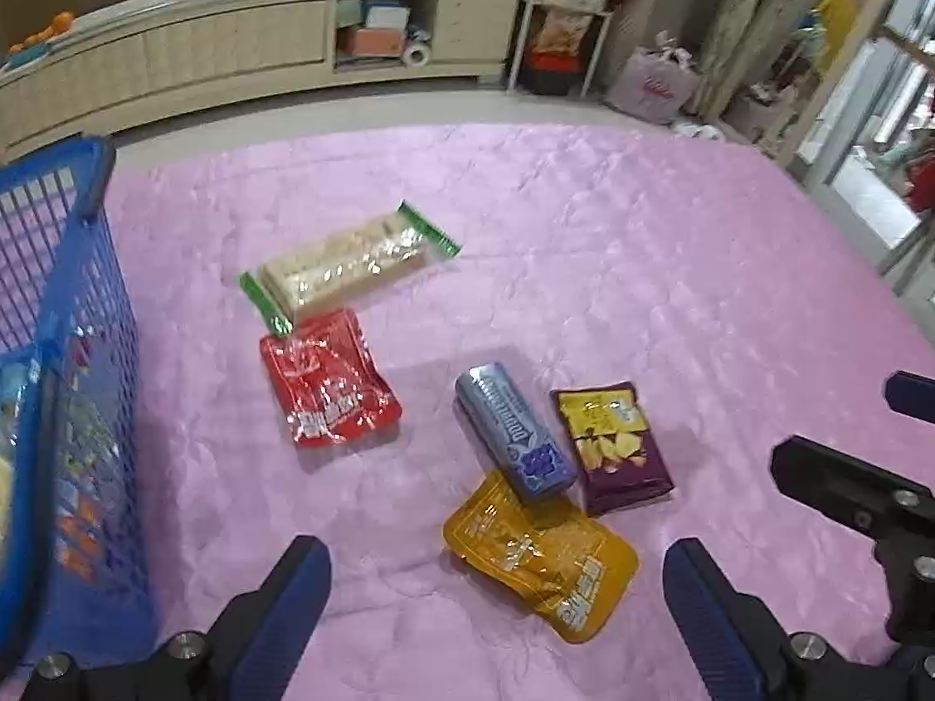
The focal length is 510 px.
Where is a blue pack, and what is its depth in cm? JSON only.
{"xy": [515, 440], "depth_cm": 24.4}
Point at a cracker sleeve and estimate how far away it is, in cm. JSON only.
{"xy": [349, 266], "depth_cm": 30.1}
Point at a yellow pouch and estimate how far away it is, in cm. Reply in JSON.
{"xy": [542, 565], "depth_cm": 22.6}
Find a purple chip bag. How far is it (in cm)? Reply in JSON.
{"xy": [612, 446], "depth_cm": 26.7}
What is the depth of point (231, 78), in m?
1.072
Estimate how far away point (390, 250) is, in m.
0.315
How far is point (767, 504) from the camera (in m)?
0.274
